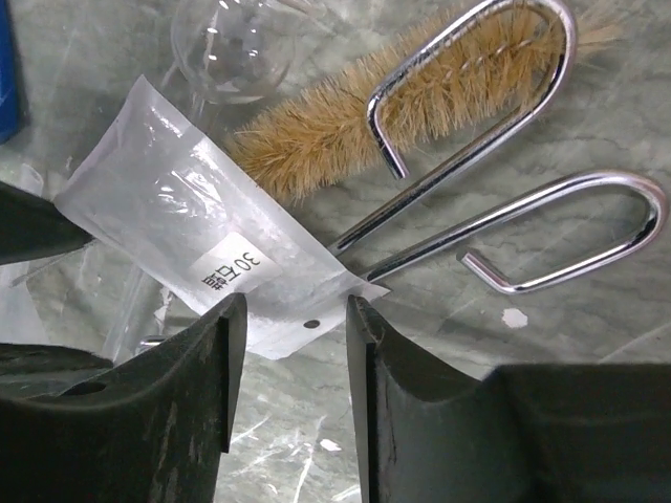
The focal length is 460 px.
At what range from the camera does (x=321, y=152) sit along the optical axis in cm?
13.4

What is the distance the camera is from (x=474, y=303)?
0.144m

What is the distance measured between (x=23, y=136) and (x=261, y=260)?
0.113 m

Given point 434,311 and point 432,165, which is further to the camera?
point 434,311

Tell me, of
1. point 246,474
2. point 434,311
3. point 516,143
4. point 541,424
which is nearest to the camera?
point 541,424

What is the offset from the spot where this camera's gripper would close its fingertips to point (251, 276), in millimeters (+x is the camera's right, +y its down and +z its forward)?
(-13, -10, -11)

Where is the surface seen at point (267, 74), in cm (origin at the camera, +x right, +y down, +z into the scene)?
(-2.0, -5.2, 13.1)

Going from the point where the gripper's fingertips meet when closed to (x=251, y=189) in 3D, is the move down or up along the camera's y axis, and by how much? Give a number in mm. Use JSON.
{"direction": "up", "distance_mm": 35}

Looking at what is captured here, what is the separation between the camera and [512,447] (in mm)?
36

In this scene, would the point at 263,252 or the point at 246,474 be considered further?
the point at 246,474

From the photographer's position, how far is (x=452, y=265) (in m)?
0.140

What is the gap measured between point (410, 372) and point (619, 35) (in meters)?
0.091

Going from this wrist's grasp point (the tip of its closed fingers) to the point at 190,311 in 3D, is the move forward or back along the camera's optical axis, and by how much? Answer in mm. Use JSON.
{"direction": "forward", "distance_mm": 30}

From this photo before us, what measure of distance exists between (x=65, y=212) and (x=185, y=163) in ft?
0.157

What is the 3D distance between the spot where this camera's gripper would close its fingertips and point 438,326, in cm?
4.7

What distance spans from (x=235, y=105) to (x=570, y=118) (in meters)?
0.093

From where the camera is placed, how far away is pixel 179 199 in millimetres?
124

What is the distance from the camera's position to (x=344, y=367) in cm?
16.9

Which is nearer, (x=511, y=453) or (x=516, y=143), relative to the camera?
(x=511, y=453)

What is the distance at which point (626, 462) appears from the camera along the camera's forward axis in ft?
0.105

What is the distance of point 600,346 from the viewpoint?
0.138 m

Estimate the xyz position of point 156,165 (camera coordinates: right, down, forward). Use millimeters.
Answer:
(-48, -23, 119)

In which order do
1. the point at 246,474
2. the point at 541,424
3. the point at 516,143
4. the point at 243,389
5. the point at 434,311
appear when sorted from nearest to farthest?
the point at 541,424, the point at 516,143, the point at 434,311, the point at 243,389, the point at 246,474

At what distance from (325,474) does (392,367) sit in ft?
0.443

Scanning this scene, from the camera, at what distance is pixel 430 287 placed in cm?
14.6

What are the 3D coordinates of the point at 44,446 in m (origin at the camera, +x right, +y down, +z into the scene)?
(-0.028, 0.019, 0.042)

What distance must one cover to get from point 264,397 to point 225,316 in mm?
79
